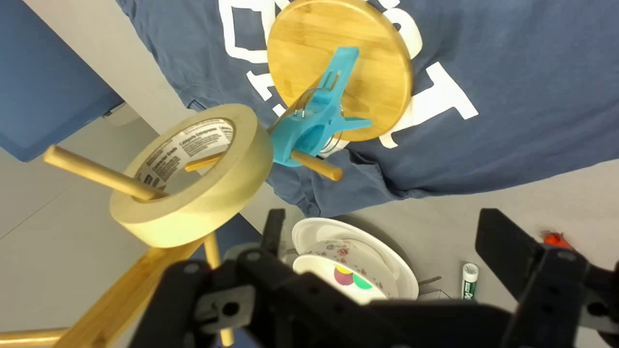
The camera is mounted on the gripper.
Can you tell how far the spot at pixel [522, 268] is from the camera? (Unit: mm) That's 126mm.
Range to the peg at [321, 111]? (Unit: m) Roughly 0.268m.
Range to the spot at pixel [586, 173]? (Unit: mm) I'd say 308mm.
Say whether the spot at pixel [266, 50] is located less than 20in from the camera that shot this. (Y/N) Y
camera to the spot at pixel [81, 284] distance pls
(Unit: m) Roughly 1.266m from the viewpoint.
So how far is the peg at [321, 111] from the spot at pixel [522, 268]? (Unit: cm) About 17.7cm, straight-line.
